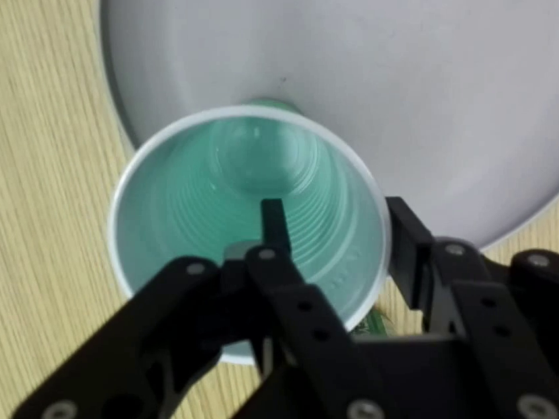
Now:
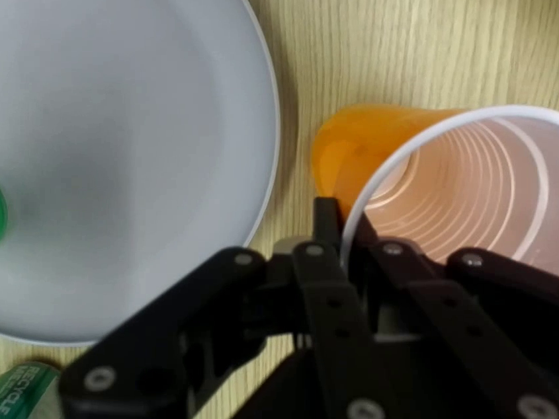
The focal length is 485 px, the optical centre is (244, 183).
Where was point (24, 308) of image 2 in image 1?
hidden
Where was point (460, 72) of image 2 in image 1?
out of view
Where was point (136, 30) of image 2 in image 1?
out of view
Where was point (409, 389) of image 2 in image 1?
on the gripper
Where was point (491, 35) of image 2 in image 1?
out of view
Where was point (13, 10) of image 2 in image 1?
out of view
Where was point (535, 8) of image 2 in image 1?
out of view
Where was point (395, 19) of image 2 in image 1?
out of view
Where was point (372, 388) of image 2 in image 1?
on the gripper
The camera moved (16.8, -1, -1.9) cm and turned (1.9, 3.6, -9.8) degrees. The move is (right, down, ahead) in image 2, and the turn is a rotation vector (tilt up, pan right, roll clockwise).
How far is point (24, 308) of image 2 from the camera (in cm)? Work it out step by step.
Match in image 1: hidden, so can't triangulate
Depth by eye ≈ 30.5 cm
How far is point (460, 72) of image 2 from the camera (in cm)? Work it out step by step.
Match in image 1: out of view, so can't triangulate
Depth by eye ≈ 26.1 cm
